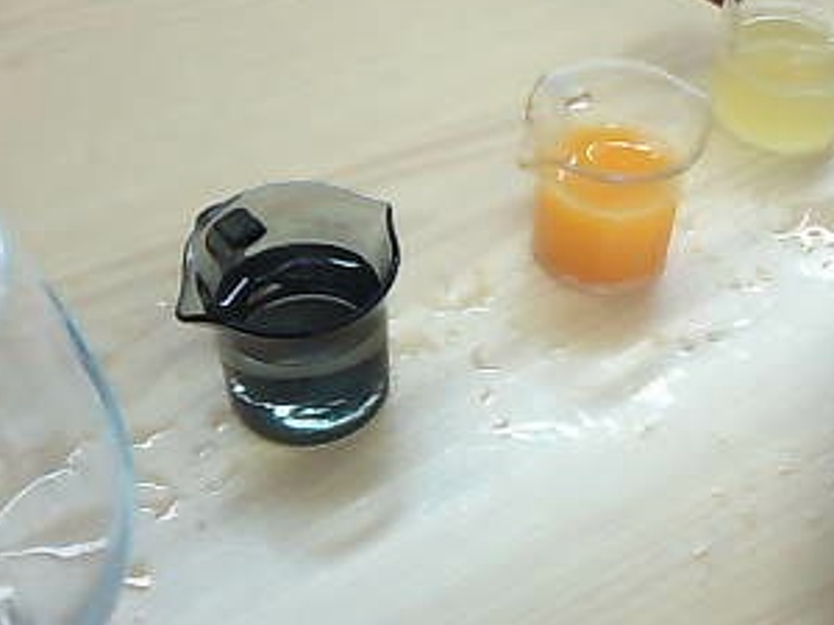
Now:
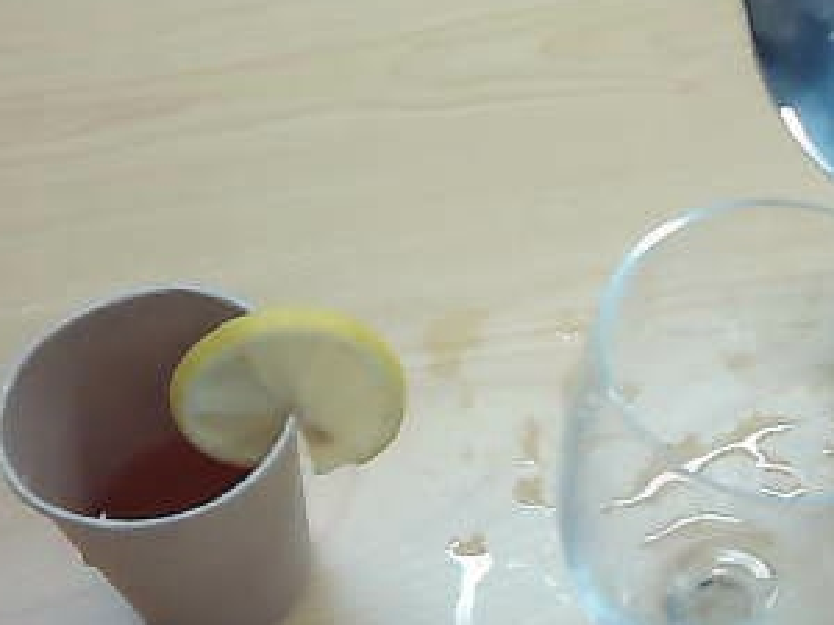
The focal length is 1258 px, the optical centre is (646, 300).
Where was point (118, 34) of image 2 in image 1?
out of view
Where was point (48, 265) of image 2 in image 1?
out of view
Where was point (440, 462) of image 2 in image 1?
out of view
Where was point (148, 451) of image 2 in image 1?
out of view
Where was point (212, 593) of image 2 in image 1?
out of view
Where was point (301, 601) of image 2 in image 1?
out of view
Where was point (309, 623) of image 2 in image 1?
out of view
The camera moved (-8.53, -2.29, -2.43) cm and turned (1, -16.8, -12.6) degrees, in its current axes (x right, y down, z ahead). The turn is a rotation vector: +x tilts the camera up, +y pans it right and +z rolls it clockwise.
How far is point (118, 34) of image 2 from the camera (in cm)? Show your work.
Same point in image 1: out of view, so can't triangulate
Depth ≈ 55.7 cm
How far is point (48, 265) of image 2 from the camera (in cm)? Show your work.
Same point in image 1: out of view, so can't triangulate
Depth ≈ 47.3 cm
